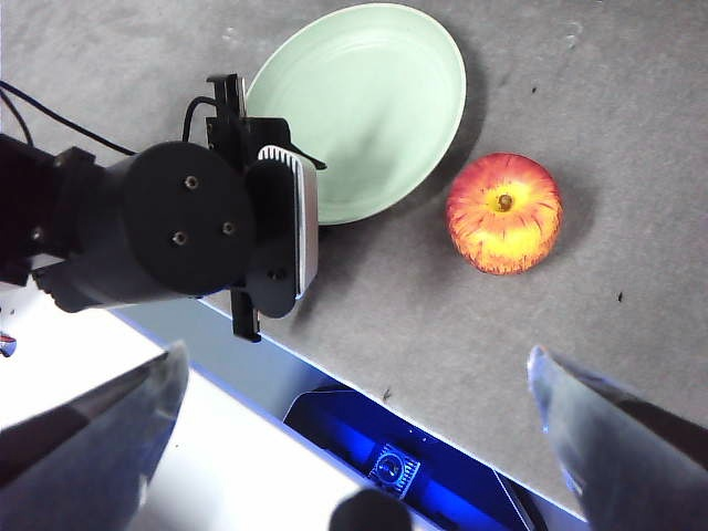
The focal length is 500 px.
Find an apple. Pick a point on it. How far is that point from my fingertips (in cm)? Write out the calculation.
Where the fingertips would meet: at (362, 359), depth ≈ 13.4 cm
Apple: at (503, 214), depth ≈ 28.8 cm
Forward = object depth − fingertip depth = 28.8 − 13.4 = 15.4 cm
Right of the fingertips ≈ 8.1 cm
Down from the fingertips ≈ -5.5 cm
Distance = √(forward² + right² + down²) = √(15.4² + 8.1² + (-5.5)²) = 18.2 cm
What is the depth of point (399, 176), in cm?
39.2
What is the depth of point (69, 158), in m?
0.193
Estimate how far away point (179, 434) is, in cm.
39.0
